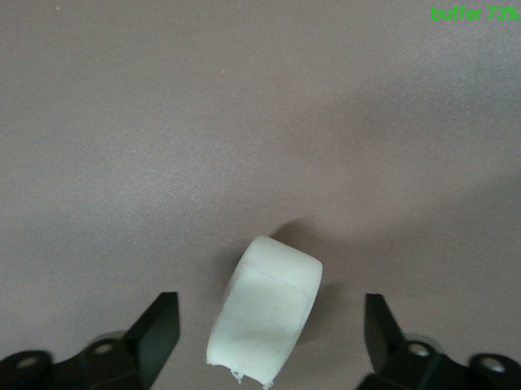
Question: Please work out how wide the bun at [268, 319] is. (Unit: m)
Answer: 0.035 m

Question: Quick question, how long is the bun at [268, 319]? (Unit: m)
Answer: 0.062 m

